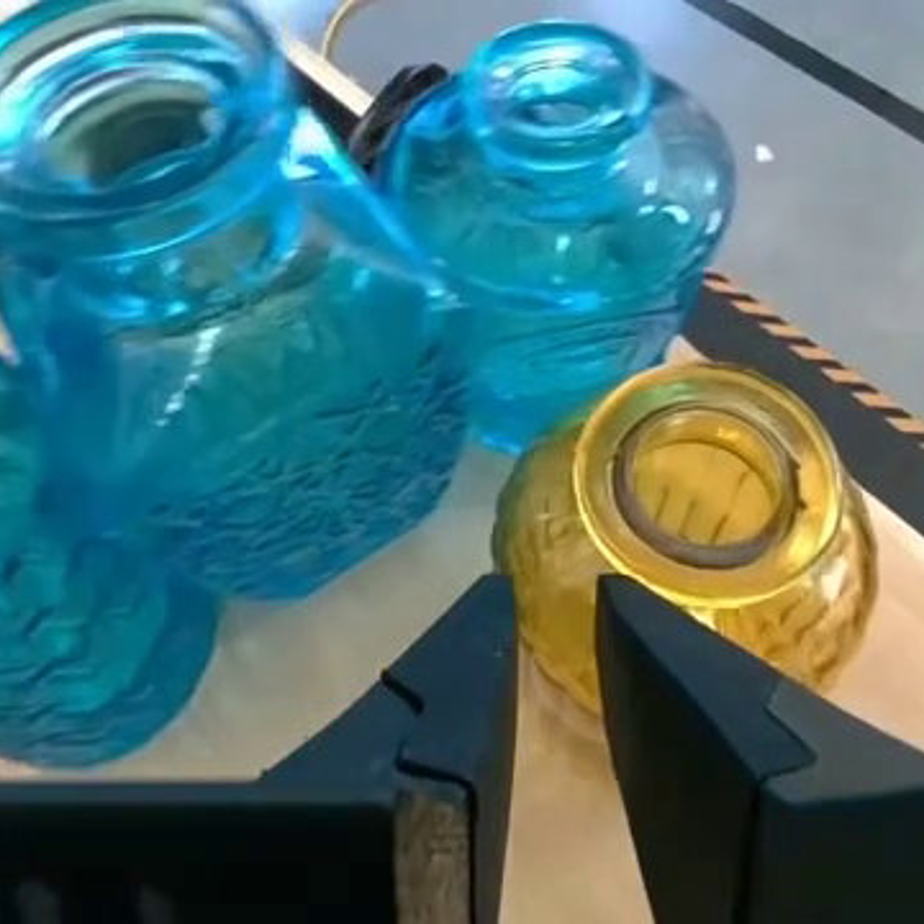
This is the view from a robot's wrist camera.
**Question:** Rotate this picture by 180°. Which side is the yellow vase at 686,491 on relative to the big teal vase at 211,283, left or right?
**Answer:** Left.

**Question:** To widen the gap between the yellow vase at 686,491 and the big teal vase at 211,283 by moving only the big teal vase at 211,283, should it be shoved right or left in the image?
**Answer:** Left.

